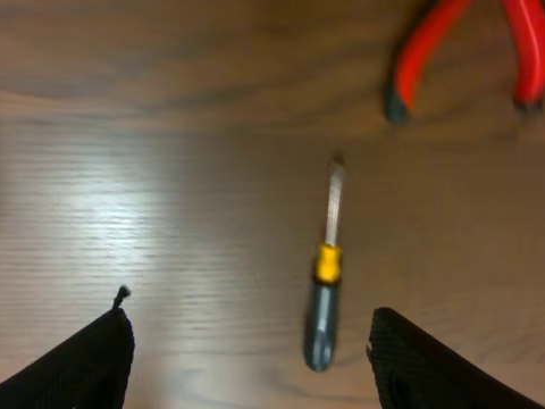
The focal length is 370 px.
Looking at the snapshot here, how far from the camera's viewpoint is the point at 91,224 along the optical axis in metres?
0.209

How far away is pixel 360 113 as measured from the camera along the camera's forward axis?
0.198m

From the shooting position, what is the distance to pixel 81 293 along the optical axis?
229 millimetres

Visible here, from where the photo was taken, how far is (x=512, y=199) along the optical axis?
23.4 centimetres

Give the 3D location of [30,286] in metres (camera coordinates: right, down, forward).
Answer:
(-0.154, 0.052, 0.223)

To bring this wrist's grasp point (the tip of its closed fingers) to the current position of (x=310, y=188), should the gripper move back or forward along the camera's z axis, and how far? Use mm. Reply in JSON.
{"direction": "forward", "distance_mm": 119}

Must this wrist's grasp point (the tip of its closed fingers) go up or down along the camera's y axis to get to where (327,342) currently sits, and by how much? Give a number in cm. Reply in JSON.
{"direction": "down", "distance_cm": 5.6}

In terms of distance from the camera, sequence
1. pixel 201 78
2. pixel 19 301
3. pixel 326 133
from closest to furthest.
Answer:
1. pixel 201 78
2. pixel 326 133
3. pixel 19 301

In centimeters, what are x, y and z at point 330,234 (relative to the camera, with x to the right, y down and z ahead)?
(3.5, 1.8, 22.7)

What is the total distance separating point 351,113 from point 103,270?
6.85 inches

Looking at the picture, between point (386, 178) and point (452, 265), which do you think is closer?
point (386, 178)

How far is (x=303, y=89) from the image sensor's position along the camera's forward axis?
189 mm

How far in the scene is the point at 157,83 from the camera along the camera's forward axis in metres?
0.179

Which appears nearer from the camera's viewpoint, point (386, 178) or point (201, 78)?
point (201, 78)

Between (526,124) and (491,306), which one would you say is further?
(491,306)

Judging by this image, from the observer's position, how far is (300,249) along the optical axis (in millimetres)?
233

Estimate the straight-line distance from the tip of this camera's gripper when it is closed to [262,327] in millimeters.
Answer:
172

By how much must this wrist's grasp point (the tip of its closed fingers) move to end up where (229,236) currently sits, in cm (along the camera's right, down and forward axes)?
(-2.0, -1.5, 12.8)

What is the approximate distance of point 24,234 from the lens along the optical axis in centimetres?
20.7

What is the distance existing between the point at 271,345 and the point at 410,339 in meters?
0.205

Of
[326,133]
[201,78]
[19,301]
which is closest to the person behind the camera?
[201,78]

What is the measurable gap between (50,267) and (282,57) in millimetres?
184

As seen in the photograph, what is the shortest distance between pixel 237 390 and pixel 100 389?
0.232 metres

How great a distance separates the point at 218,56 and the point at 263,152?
55mm

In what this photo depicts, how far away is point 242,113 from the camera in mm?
190

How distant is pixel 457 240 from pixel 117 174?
212mm

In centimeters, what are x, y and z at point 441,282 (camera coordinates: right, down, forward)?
(11.4, 5.3, 25.7)
